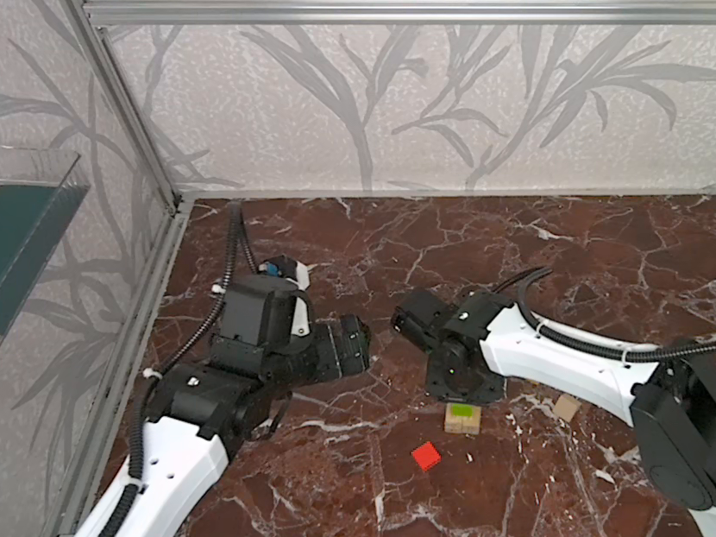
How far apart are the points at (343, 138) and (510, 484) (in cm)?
67.7
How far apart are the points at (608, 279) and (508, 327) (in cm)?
52.1
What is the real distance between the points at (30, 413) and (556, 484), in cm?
73.5
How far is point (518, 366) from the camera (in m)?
0.631
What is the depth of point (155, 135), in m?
1.162
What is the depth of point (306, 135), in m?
1.178
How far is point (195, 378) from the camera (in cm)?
54.2
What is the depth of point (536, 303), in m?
1.092
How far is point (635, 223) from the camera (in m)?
1.205
